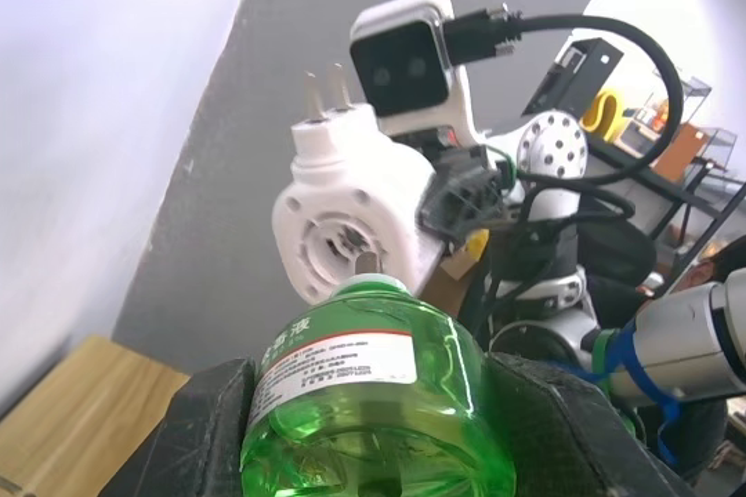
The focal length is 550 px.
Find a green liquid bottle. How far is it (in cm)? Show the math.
Position in the image: (376, 467)
Endpoints: (242, 462), (480, 394)
Size in pixels = √((480 − 242)² + (462 − 394)²) = 248 px
Actual size ≈ 3.8 cm
Distance = focal length × actual size / size in pixels = 550 × 3.8 / 248 = 8.4 cm
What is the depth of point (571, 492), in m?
0.067
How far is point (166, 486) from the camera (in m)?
0.063
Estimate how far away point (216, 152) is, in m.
0.694
